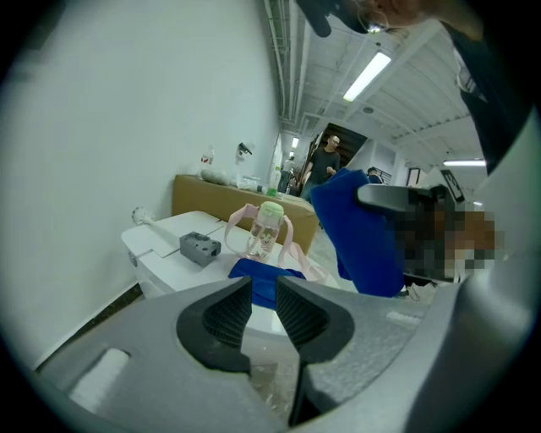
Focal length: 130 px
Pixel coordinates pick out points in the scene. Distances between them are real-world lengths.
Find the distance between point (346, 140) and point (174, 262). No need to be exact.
4665 millimeters.
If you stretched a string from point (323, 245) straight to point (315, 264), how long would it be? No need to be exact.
1681 millimeters.
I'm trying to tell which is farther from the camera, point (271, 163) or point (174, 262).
Point (271, 163).
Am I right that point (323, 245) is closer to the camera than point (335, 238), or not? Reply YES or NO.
NO.
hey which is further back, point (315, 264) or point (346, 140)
Point (346, 140).
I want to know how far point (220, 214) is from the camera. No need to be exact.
619 millimeters.
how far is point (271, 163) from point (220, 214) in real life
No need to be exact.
4017 millimeters.
